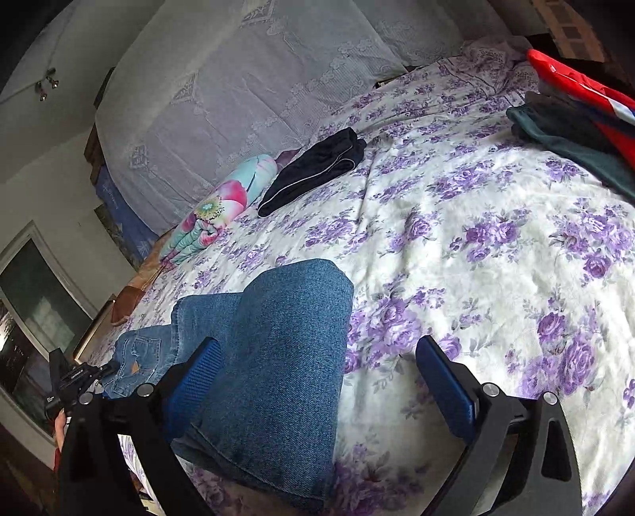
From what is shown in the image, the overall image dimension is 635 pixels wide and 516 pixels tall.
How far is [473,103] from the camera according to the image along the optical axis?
0.364 metres

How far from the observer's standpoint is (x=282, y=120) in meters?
0.763

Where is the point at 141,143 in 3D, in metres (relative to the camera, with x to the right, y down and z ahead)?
(-0.876, -0.631, 0.846)

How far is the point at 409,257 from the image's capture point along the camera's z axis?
17.3cm

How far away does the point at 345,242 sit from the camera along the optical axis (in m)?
0.247

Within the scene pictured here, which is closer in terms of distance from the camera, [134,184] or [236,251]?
[236,251]

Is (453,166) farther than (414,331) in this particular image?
Yes

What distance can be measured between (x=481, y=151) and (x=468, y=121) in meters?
0.184

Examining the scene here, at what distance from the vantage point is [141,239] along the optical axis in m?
1.382

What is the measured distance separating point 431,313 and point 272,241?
29.9cm

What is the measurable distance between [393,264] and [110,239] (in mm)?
2171

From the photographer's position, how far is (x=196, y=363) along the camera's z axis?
0.090m

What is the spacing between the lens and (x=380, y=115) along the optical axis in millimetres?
534

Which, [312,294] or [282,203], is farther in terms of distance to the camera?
[282,203]

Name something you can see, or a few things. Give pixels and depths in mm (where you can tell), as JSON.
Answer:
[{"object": "jeans", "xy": [278, 357], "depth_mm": 124}, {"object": "lace-covered headboard", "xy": [238, 99]}]

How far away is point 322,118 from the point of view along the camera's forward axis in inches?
27.90

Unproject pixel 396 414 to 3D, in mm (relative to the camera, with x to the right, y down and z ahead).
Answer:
(37, 69, 99)

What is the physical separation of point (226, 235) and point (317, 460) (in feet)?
1.926
